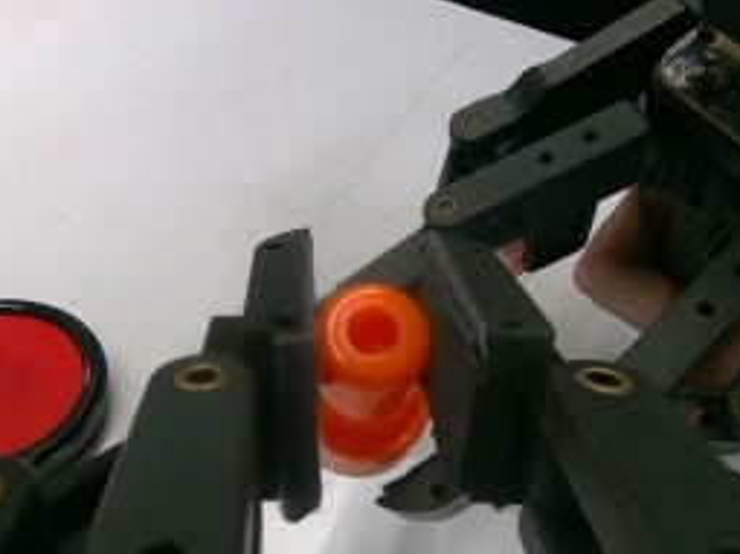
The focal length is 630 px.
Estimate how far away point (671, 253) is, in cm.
16.3
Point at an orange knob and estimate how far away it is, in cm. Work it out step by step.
Pixel: (372, 337)
Endpoints: (372, 285), (372, 474)
Span in the image = 474 - 285 = 189 px
Actual span ≈ 3.5 cm
Distance from the camera = focal length · actual span / span in the image = 630 · 3.5 / 189 = 11.7 cm
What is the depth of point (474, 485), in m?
0.09
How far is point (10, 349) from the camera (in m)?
0.20
